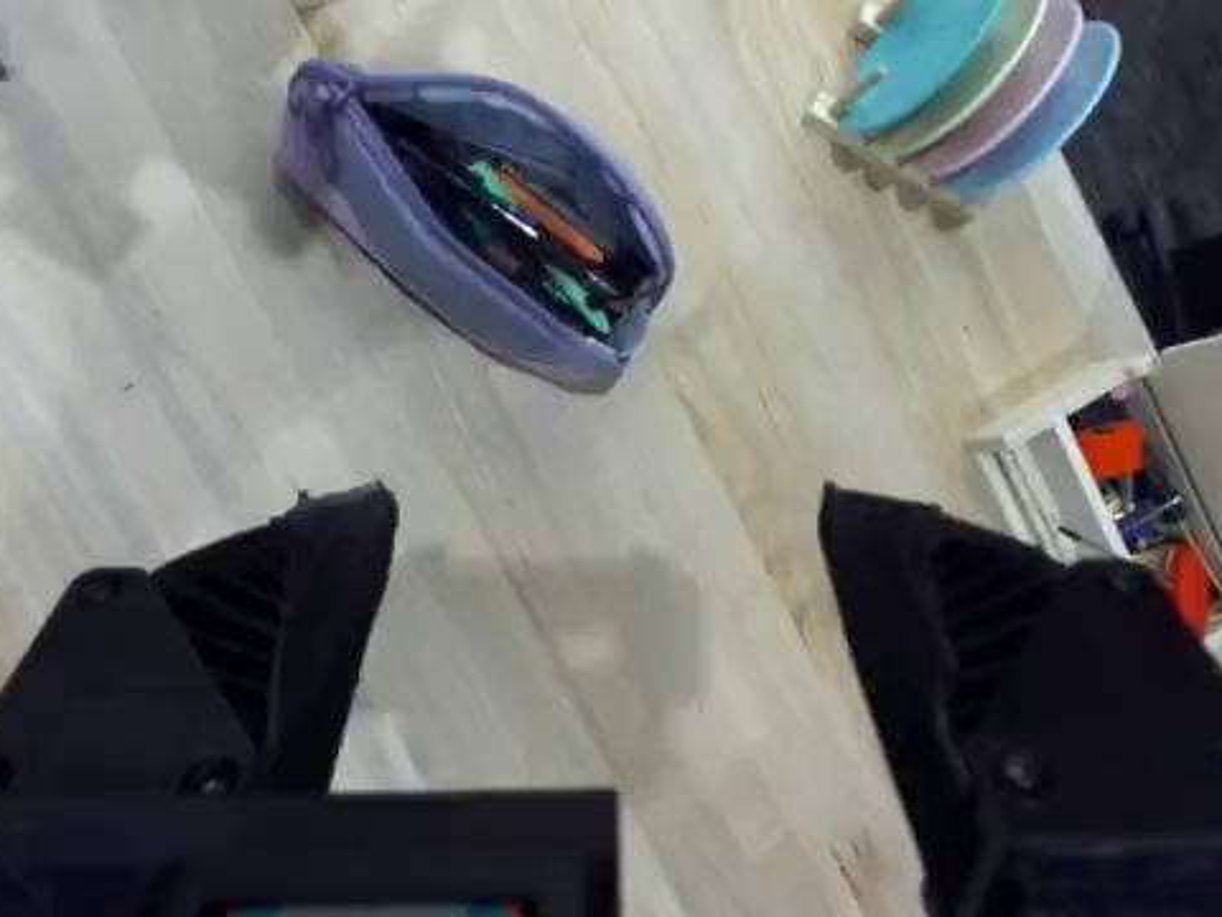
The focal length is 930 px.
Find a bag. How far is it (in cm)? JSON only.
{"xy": [505, 220], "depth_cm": 49.4}
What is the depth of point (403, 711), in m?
0.503
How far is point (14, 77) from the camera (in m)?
0.476
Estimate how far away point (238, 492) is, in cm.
49.0
